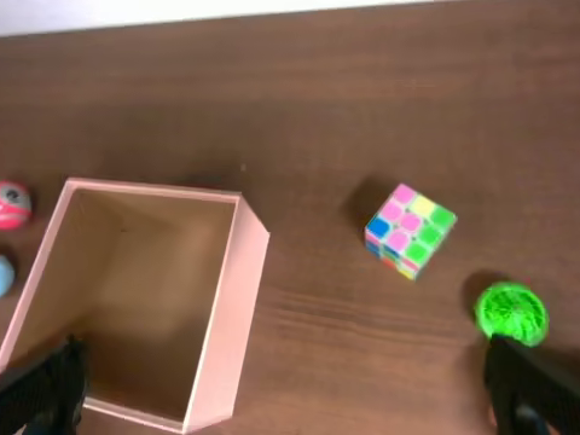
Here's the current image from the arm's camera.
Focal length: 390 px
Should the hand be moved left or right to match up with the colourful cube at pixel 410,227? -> right
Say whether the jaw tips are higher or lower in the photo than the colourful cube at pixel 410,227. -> lower
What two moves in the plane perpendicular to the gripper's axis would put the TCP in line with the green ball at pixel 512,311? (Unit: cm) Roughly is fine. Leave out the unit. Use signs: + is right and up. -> (20, -14)
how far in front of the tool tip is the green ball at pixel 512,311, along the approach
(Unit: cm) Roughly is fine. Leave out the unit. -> 19
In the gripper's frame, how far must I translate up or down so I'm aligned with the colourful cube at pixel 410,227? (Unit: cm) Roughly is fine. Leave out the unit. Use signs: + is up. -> -8
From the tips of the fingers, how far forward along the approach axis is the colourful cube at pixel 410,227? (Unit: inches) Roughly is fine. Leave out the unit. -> 9
